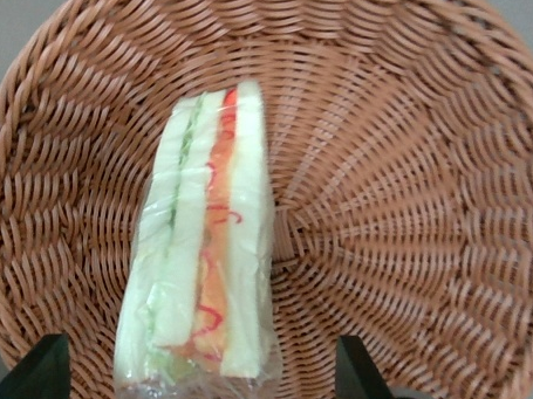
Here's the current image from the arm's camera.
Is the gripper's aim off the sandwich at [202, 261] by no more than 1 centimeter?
No
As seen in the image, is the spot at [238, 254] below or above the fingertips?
Above
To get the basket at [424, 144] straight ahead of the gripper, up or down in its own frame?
up
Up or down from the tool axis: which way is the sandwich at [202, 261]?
up
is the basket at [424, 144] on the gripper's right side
Yes
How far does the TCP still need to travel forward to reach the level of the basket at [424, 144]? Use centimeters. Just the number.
9.3
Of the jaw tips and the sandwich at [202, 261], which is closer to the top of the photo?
The sandwich at [202, 261]
